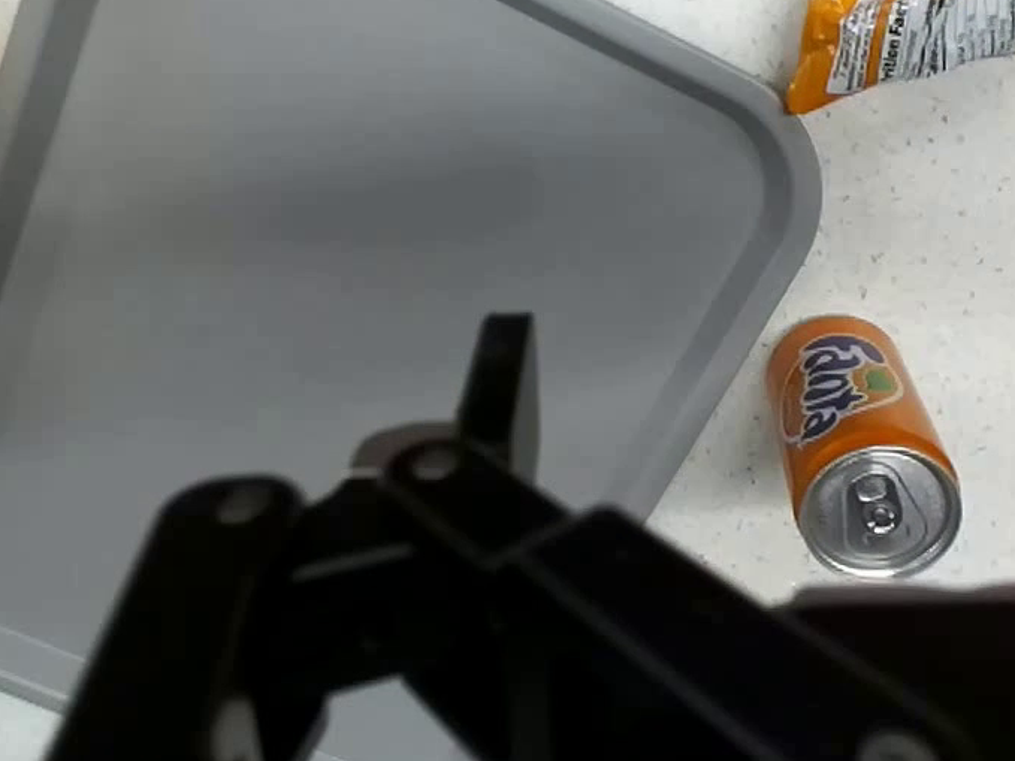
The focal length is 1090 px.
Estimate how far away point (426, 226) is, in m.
0.442
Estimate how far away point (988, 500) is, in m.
0.482
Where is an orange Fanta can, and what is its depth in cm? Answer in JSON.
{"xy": [855, 405], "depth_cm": 37.9}
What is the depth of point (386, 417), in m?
0.472
